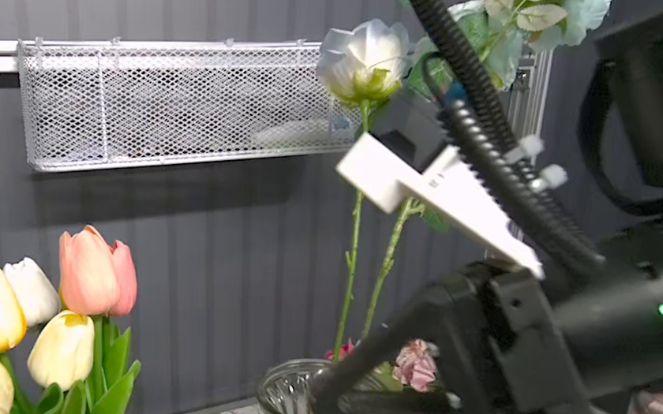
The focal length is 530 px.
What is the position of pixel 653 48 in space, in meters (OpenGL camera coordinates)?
(0.096, 0.045, -0.218)

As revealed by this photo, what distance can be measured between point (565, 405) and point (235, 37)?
56.8cm

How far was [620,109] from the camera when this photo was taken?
0.234 m

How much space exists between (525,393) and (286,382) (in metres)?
0.250

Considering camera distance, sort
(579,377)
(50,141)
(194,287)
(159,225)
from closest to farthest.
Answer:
(579,377), (50,141), (159,225), (194,287)

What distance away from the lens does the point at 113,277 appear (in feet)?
0.908

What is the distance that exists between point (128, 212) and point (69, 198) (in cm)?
7.8

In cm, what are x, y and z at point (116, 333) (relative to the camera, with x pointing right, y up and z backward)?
(-12.8, -7.1, -29.5)

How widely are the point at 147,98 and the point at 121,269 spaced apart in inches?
11.59

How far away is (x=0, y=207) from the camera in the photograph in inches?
20.66

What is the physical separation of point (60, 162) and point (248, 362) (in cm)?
42.5

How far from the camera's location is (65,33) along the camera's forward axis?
0.540m

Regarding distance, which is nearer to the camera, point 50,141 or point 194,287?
point 50,141

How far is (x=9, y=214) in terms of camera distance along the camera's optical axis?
53.3 centimetres

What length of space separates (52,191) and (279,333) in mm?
396

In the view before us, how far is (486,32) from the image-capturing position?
49.8 centimetres

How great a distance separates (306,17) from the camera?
732 millimetres

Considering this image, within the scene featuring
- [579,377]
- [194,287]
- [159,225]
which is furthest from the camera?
[194,287]

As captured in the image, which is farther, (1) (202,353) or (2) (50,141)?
(1) (202,353)

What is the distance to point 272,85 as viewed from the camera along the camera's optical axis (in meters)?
0.628

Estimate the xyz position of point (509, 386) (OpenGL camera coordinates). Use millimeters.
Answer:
(59, -61, -211)

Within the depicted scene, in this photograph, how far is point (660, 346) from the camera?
0.225m
